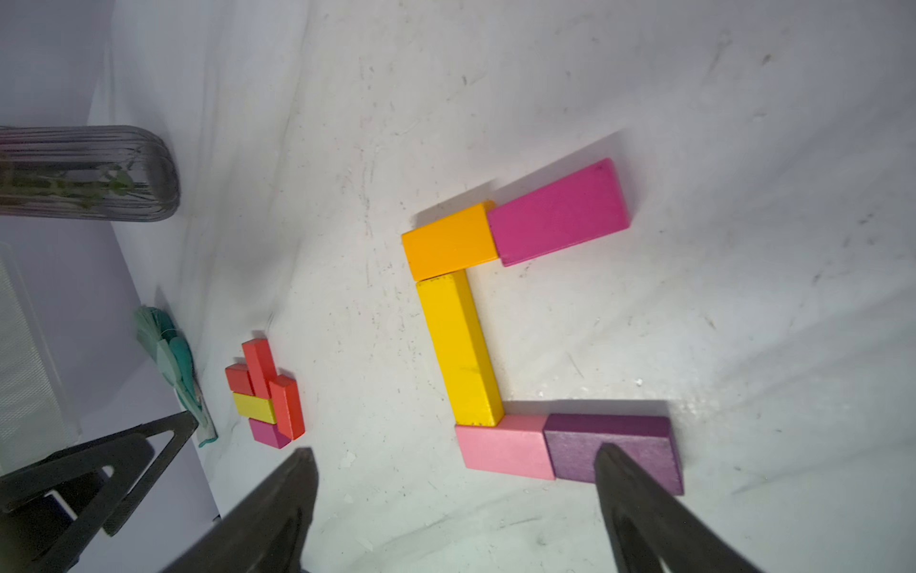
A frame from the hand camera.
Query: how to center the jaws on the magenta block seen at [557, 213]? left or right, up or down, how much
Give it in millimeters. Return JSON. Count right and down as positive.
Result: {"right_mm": 47, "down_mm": -48}
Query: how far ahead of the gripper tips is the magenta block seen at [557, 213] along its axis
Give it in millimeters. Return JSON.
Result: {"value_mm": 82}
